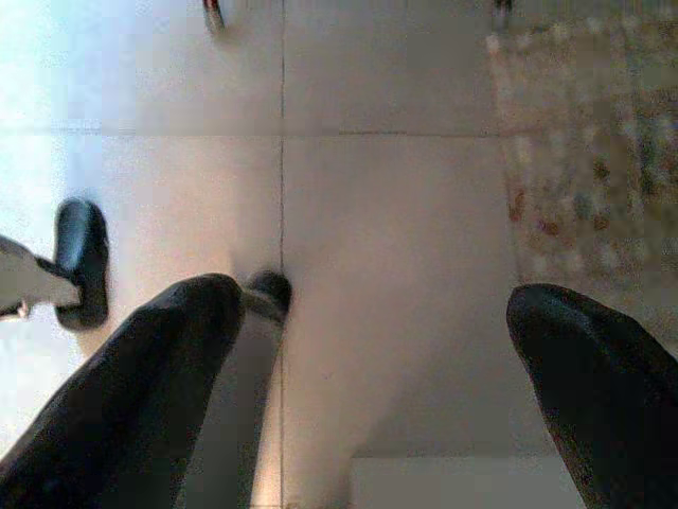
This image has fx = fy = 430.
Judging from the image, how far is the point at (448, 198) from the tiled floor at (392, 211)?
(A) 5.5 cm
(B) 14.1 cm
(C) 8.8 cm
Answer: C
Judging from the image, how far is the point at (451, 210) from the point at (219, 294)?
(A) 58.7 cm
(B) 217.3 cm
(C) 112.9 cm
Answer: A
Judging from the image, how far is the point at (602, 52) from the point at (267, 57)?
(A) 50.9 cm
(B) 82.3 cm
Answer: A
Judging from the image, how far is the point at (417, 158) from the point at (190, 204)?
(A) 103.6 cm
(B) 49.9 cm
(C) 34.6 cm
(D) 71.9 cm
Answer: C
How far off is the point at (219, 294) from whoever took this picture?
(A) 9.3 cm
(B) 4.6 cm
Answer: A
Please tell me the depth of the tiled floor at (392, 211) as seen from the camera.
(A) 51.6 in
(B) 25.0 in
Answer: B
